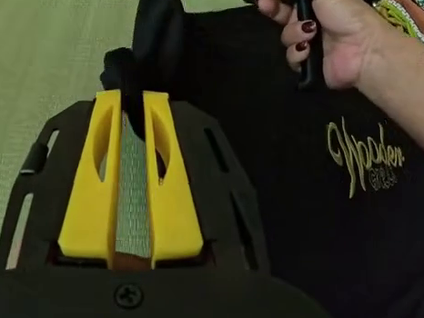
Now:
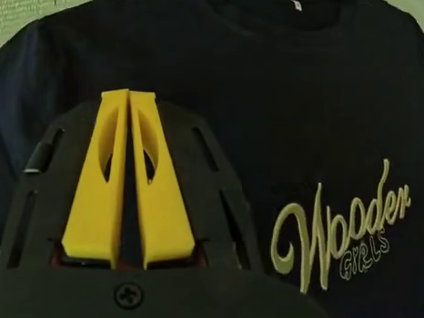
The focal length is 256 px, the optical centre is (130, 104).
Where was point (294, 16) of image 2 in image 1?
hidden
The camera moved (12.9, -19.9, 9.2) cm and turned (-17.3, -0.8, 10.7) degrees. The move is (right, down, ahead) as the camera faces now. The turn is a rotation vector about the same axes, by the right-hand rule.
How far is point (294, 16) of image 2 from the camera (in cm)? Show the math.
Match in image 1: hidden, so can't triangulate
Depth ≈ 21.9 cm
